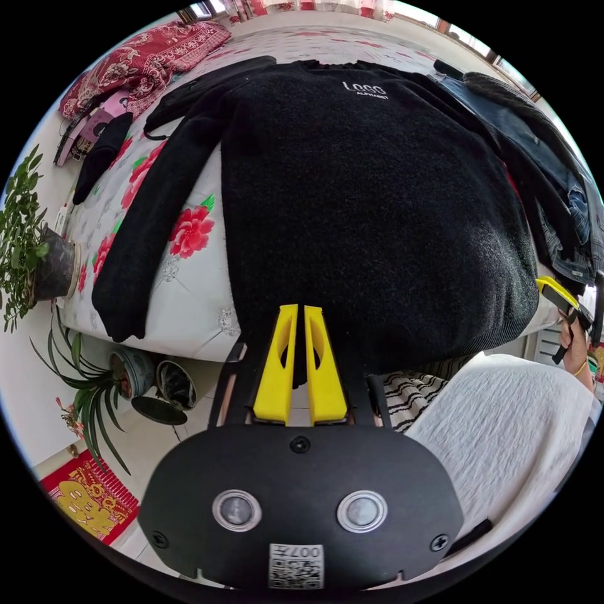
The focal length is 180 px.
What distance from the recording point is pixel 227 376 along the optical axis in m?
0.072

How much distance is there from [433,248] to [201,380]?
3.110ft

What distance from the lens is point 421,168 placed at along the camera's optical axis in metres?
0.150

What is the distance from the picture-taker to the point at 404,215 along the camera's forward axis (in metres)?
0.156

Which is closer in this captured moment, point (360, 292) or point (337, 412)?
point (337, 412)

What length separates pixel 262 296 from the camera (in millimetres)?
172

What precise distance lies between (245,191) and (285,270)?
110 millimetres

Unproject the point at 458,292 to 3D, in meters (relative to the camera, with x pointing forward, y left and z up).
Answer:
(0.150, -0.168, 0.016)

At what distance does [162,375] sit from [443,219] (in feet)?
3.552

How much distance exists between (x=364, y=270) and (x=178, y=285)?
0.718 feet

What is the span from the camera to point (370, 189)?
15.8 centimetres

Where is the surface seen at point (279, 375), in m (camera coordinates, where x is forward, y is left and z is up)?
(0.074, 0.012, -0.031)

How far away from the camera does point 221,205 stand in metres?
0.188

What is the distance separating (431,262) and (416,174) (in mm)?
112

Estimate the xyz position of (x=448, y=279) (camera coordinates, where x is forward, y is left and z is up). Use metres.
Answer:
(0.152, -0.155, 0.029)

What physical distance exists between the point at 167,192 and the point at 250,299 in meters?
0.194

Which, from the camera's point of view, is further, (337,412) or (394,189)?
(394,189)

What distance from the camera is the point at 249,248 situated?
17.1cm

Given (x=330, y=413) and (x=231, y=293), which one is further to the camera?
(x=231, y=293)

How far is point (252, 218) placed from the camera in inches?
6.72

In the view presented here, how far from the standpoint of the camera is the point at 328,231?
0.164 m
